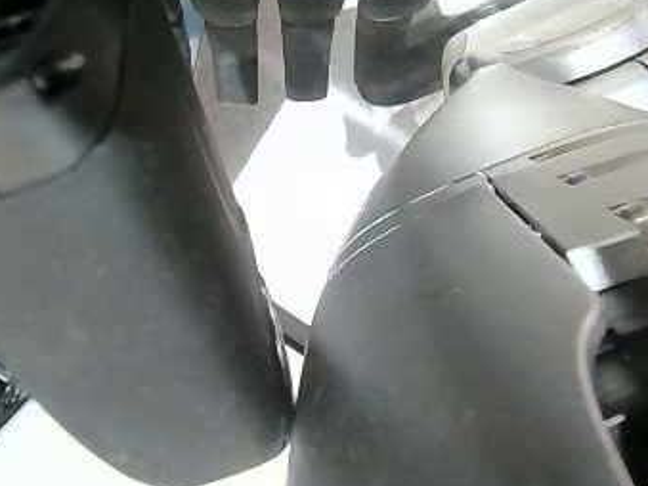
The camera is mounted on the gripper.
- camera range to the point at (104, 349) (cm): 6
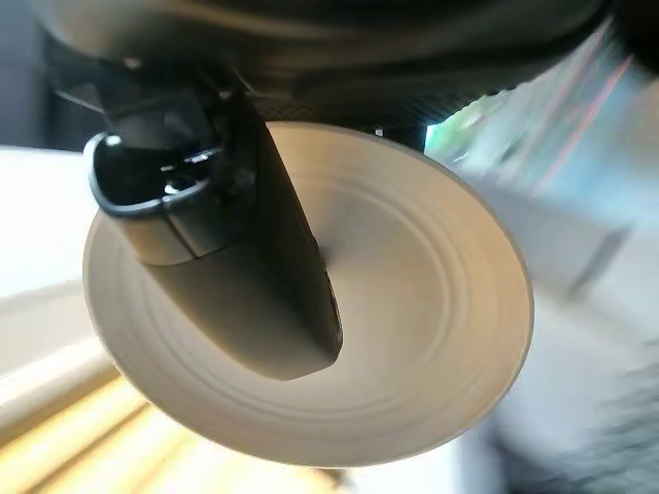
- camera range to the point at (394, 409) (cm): 16
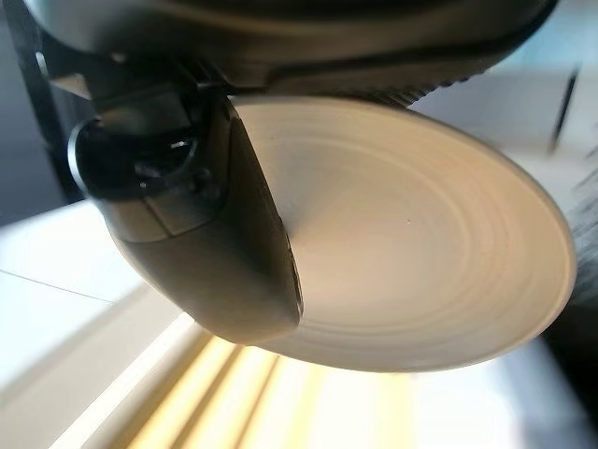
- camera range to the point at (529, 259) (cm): 12
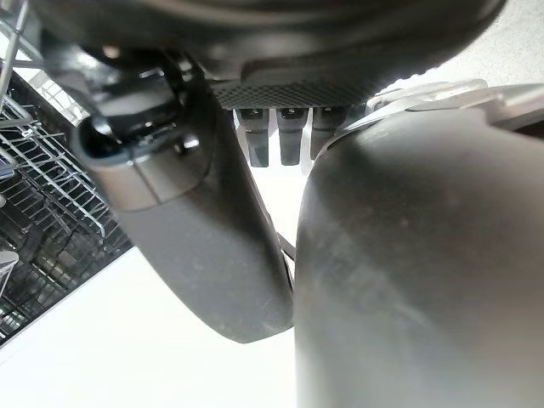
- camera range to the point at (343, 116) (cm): 11
